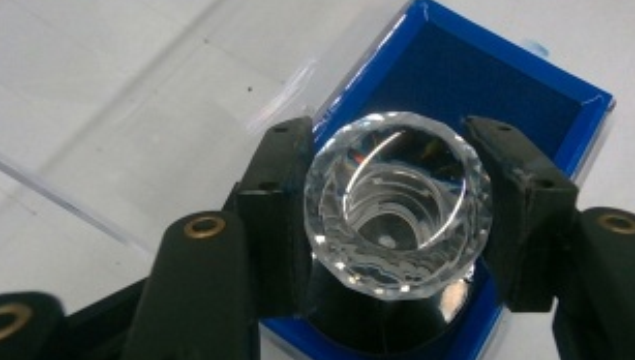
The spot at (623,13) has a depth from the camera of 18.4 centimetres.
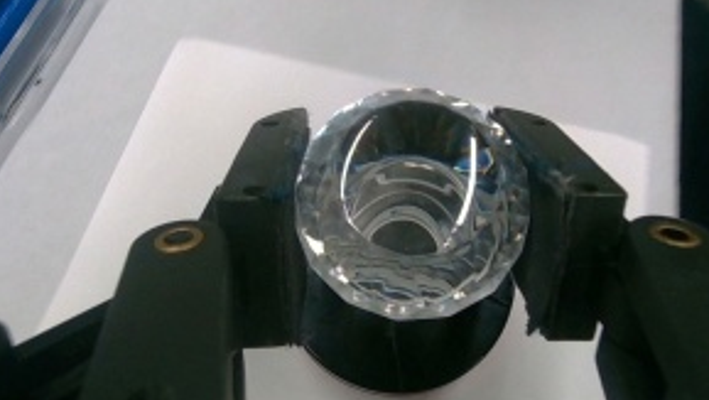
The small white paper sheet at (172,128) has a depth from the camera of 15.6 centimetres.
